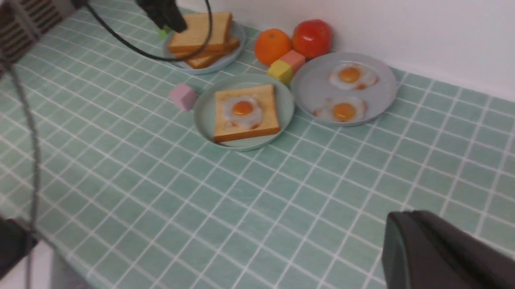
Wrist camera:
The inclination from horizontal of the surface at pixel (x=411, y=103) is 0 degrees.
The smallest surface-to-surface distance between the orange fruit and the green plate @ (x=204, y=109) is 3 centimetres.
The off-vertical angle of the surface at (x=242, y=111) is 80 degrees.
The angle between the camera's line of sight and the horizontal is 50 degrees.
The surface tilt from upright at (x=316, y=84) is 87 degrees.
